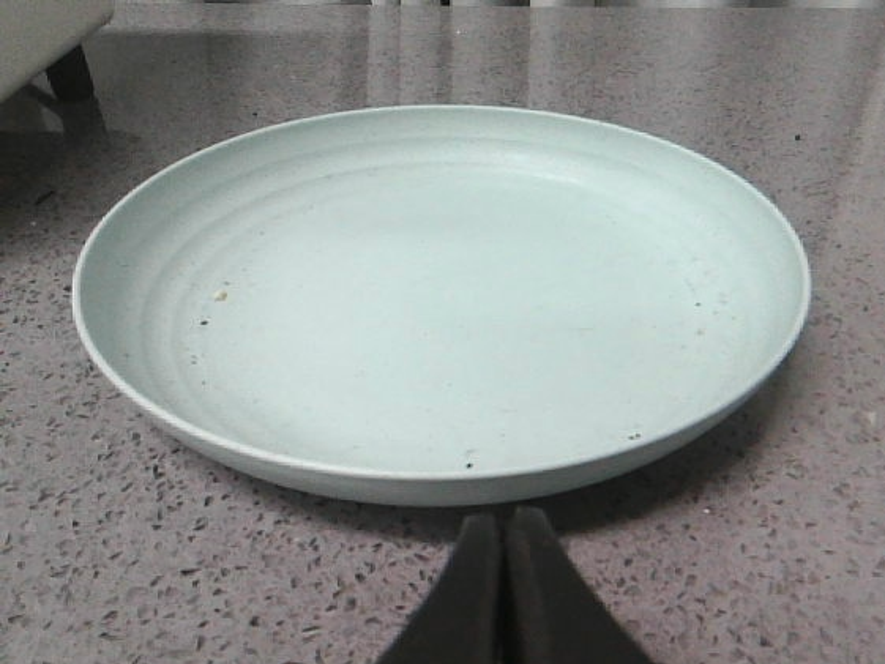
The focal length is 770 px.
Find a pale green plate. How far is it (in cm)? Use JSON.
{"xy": [442, 302], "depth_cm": 24.0}
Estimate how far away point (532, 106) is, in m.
0.388
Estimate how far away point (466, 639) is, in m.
0.080
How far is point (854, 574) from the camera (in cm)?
16.5
